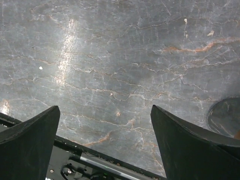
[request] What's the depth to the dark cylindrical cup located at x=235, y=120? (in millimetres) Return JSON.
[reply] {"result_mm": 330}
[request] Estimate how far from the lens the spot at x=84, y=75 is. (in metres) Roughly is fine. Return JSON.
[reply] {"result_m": 0.33}
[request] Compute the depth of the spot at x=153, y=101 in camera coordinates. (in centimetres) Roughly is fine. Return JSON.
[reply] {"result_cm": 33}
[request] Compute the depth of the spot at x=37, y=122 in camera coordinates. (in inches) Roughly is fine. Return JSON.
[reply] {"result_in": 4}
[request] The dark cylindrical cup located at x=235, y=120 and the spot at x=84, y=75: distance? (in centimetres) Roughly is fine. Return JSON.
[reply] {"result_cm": 31}
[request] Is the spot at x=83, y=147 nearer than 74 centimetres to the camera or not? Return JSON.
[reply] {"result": true}
